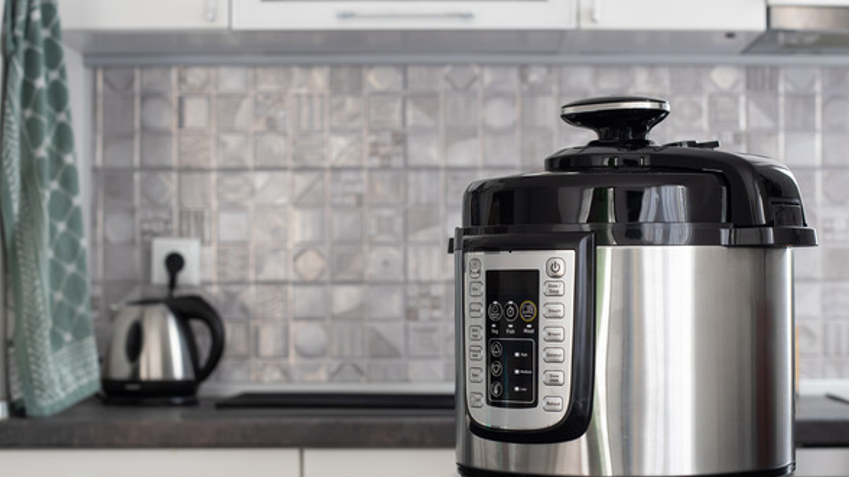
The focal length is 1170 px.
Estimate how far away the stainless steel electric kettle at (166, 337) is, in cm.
221.9
